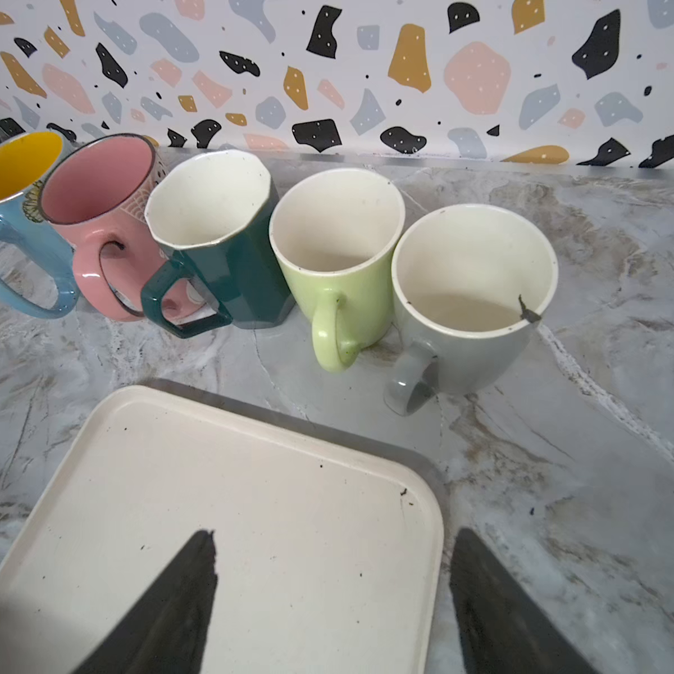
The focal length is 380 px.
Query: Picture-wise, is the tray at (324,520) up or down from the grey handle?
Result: down
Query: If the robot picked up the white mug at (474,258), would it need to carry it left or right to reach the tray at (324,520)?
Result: left
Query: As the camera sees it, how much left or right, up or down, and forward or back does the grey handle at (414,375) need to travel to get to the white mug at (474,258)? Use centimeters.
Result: right by 4.6; up by 6.1; forward by 4.5
